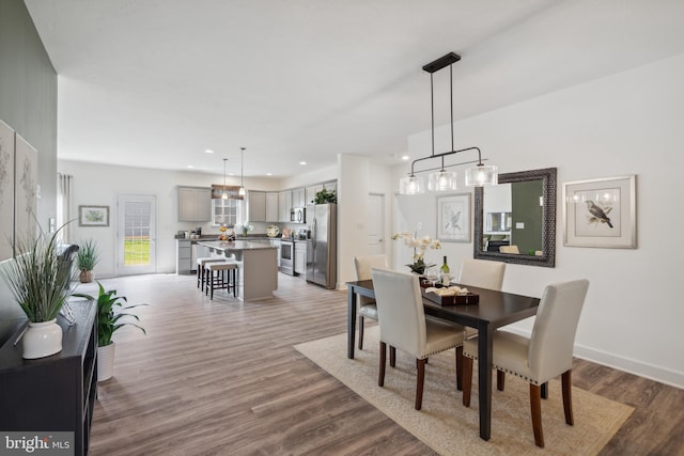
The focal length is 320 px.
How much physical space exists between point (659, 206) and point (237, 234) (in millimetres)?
8769

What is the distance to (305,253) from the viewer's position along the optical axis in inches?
288

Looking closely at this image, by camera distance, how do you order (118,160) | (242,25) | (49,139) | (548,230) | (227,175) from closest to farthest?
(242,25) < (49,139) < (548,230) < (118,160) < (227,175)

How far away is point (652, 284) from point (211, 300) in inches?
223

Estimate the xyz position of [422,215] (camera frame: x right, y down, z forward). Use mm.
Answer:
(1235, -196, 4918)

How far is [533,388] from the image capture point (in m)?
1.94

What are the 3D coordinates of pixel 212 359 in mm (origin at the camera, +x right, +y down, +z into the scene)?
(-1265, 1280, 3131)

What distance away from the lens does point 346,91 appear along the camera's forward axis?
11.2 feet

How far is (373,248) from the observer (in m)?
7.31

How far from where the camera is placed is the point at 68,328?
68.7 inches

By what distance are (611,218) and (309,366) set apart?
10.4ft

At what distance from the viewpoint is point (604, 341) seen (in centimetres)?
309

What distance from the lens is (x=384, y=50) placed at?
260cm

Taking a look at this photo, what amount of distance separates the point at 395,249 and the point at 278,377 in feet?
16.0

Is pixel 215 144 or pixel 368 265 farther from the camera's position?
pixel 215 144

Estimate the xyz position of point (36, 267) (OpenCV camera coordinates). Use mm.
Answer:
(-1381, 179, 1455)

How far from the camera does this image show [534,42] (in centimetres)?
247

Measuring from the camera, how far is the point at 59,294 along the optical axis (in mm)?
1498

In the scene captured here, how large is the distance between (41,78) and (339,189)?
4.50m

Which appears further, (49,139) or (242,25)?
(49,139)

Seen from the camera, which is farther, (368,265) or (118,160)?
(118,160)

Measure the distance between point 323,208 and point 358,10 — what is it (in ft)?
15.0

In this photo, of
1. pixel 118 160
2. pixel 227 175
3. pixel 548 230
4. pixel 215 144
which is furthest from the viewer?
pixel 227 175
